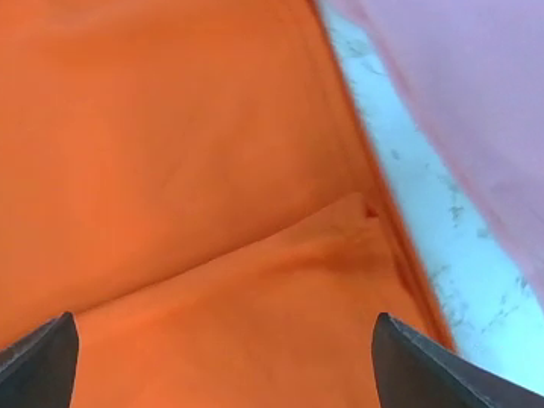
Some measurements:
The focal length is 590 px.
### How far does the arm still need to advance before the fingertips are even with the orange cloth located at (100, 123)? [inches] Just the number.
6.3

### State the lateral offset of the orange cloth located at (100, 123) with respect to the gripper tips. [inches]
left by 2.4

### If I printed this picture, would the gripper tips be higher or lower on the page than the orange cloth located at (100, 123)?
lower

